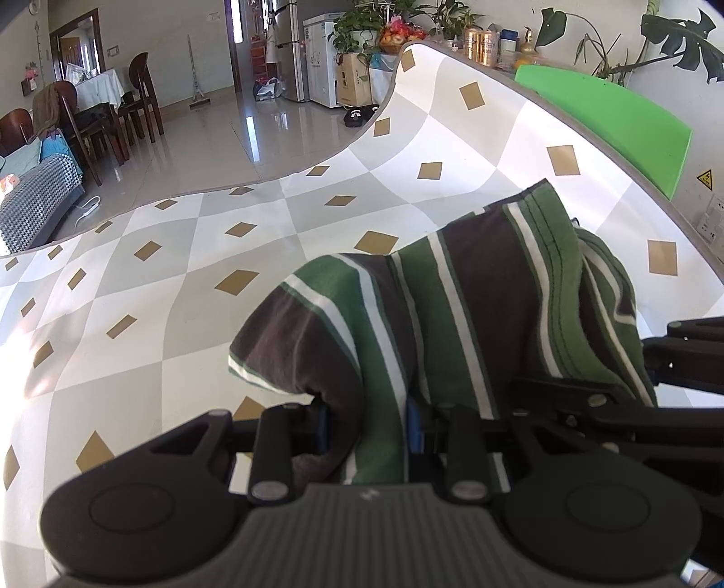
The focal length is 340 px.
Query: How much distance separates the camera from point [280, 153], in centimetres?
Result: Around 164.8 centimetres.
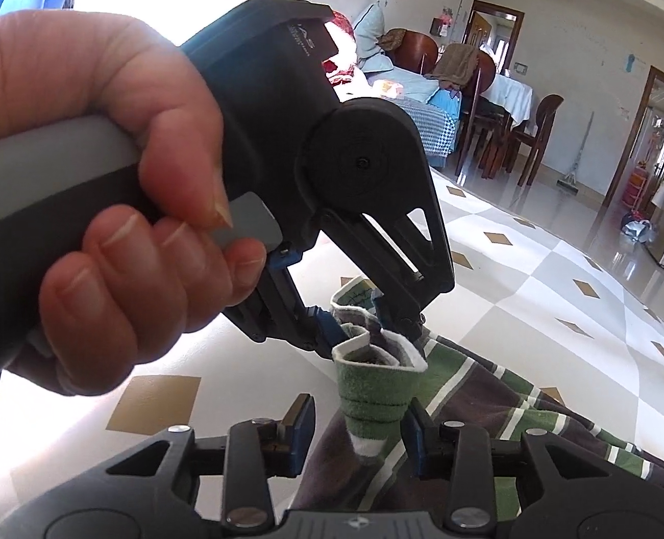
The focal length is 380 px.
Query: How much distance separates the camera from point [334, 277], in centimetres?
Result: Around 32.0 centimetres.
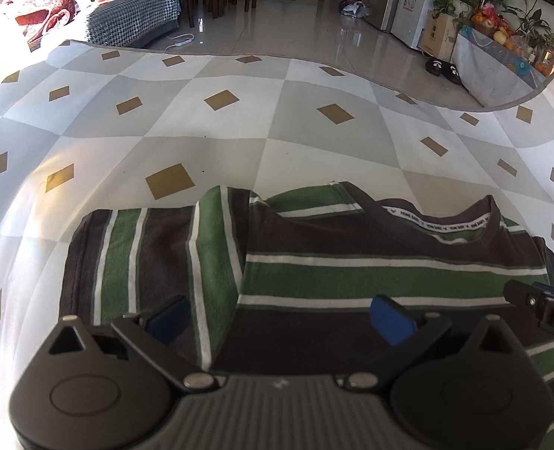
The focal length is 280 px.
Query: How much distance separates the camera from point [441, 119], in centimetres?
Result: Around 48.4 centimetres.
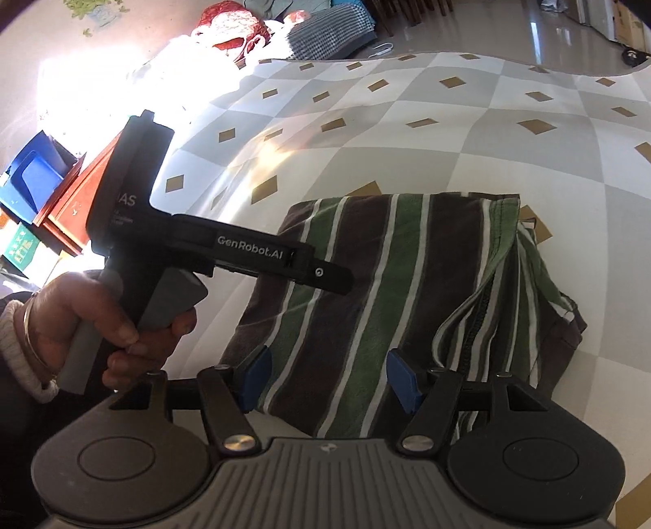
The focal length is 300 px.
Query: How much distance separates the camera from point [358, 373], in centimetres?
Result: Around 20.4 centimetres.
